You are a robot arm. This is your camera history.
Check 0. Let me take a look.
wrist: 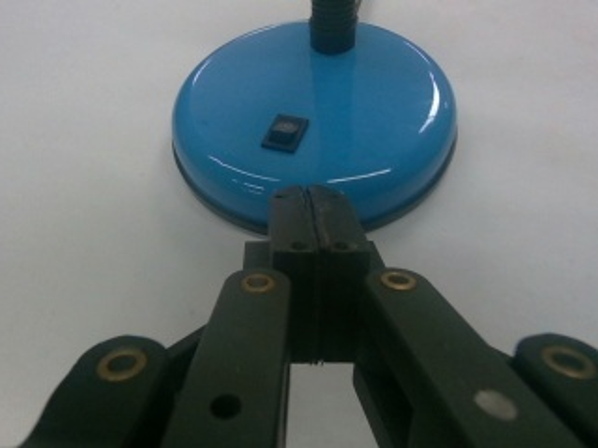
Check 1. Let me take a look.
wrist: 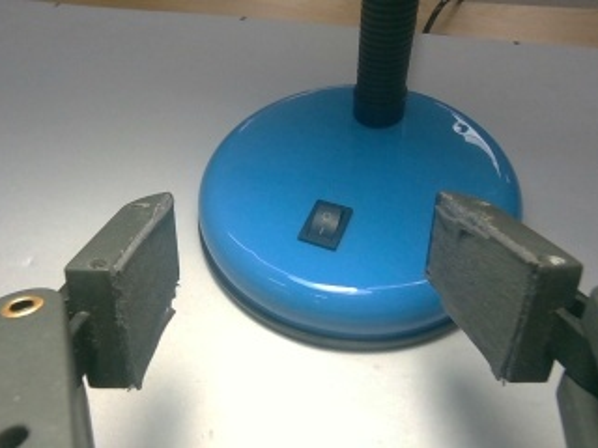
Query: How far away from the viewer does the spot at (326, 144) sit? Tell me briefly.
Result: About 189 mm.
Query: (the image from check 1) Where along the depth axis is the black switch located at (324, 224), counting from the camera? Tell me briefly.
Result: Estimated at 158 mm.
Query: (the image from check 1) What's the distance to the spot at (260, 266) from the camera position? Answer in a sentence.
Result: It's roughly 153 mm from the lens.
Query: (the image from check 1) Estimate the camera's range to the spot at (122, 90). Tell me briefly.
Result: About 273 mm from the camera.
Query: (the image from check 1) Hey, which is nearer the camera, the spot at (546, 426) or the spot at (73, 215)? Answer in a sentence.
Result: That would be the spot at (546, 426).
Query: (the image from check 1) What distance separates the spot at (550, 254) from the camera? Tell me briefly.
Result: Depth: 74 mm.
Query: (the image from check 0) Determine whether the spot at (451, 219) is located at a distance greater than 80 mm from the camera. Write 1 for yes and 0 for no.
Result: 1
